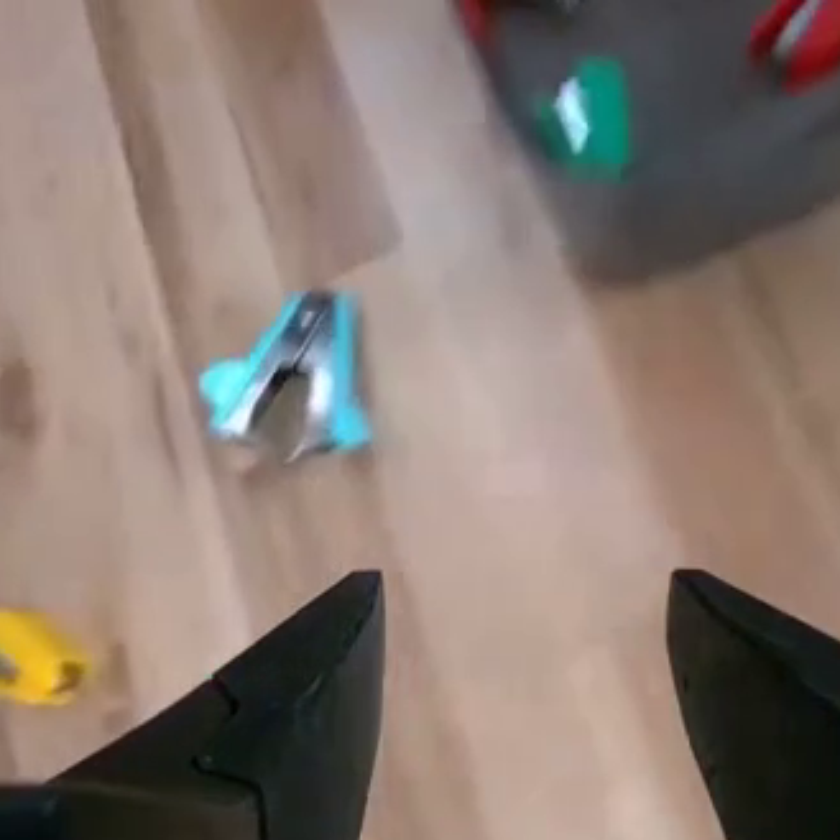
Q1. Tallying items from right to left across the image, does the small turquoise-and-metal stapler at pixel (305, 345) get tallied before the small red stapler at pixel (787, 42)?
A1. no

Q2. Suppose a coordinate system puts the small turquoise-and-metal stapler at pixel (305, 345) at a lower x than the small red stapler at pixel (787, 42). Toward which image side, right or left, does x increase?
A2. right

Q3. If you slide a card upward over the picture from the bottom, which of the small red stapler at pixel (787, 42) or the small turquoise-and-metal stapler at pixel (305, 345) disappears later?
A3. the small red stapler

